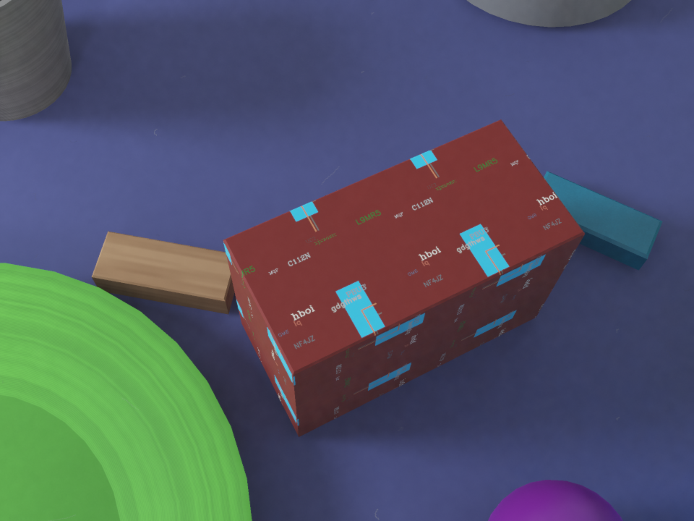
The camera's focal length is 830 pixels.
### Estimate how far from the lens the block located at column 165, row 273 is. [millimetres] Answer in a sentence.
From the viewpoint of this photo, the block located at column 165, row 273 is 379 mm away.

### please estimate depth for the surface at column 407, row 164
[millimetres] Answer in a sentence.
The surface at column 407, row 164 sits 329 mm from the camera.

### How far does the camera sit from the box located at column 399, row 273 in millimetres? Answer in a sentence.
The distance between the lens and the box located at column 399, row 273 is 308 mm.

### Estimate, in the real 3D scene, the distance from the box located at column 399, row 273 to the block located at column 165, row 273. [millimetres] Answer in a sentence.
distance from the box located at column 399, row 273 to the block located at column 165, row 273 is roughly 124 mm

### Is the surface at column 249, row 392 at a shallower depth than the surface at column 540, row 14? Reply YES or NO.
YES.

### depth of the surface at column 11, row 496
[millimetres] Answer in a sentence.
From the lens, the surface at column 11, row 496 is about 345 mm away.

